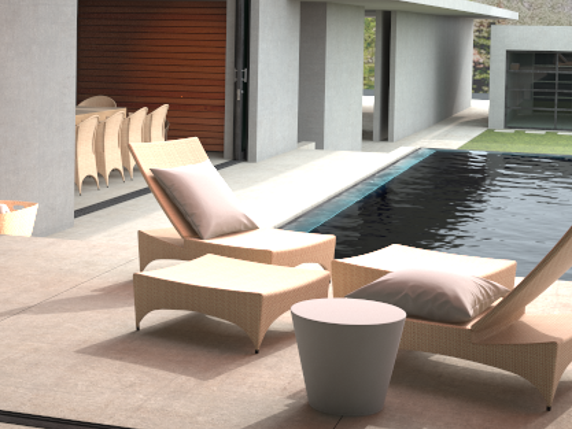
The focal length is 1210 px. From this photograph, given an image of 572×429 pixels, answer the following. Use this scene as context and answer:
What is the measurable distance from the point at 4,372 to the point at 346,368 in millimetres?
1570

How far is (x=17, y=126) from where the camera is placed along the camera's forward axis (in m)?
9.92

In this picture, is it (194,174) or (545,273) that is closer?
(545,273)

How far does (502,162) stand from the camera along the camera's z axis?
17980 millimetres

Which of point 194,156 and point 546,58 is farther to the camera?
point 546,58

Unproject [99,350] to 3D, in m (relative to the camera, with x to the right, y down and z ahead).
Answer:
(-0.90, 0.65, 5.88)

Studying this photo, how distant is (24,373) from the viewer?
5.44 metres

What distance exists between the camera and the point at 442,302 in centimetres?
548

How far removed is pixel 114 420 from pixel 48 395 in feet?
1.39

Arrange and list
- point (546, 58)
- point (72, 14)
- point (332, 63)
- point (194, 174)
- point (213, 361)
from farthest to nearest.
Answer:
1. point (546, 58)
2. point (332, 63)
3. point (72, 14)
4. point (194, 174)
5. point (213, 361)

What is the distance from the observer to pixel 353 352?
496cm

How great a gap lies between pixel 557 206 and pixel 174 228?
7.15 m

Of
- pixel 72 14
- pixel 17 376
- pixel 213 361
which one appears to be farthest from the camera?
pixel 72 14

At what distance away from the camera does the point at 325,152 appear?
18.6 m

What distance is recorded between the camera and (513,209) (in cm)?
1326

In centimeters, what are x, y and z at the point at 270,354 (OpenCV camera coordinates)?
(-8, 66, 594)

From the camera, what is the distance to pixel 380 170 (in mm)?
16457

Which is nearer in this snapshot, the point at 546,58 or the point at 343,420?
the point at 343,420

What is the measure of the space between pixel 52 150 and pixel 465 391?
6.02 m

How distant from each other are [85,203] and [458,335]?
7.62 metres

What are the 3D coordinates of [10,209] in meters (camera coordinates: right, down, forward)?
(-2.20, -0.04, 9.59)

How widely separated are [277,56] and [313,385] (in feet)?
42.7

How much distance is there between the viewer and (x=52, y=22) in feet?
34.2
